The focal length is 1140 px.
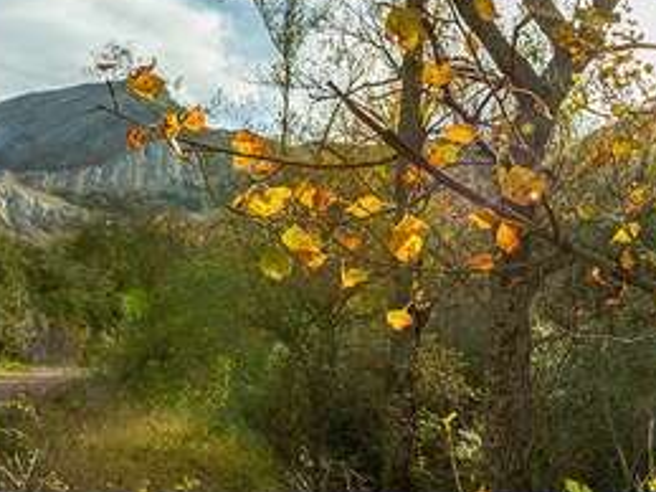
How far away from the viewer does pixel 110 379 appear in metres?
21.3

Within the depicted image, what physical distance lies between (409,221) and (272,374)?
14.5 metres

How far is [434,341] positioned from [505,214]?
1310 centimetres

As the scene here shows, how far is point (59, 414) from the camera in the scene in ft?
62.0

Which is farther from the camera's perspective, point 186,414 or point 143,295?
point 143,295

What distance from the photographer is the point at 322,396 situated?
1628cm

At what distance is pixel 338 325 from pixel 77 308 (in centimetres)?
2472

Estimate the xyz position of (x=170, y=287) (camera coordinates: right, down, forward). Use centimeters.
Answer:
(-258, 68, 1904)

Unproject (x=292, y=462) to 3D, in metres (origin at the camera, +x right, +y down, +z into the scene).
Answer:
(-0.47, 2.93, 15.62)

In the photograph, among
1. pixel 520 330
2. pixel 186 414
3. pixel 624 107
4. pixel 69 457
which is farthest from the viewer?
pixel 186 414

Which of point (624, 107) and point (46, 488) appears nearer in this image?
point (624, 107)

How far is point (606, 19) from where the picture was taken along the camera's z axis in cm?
444

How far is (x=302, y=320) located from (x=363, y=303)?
1.88 metres

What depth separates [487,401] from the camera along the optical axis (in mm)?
8918

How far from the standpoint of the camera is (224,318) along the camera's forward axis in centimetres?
1782

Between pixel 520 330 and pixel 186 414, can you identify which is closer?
pixel 520 330

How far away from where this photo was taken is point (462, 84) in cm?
383

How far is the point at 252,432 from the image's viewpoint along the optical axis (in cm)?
1671

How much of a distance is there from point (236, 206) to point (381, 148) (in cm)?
1103

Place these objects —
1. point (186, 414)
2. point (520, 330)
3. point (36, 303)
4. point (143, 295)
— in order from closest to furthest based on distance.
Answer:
point (520, 330)
point (186, 414)
point (143, 295)
point (36, 303)

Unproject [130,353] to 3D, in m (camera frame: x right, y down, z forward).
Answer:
(-3.47, 1.89, 20.48)

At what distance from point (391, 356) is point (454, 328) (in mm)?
1938

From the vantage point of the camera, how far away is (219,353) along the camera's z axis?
1801cm
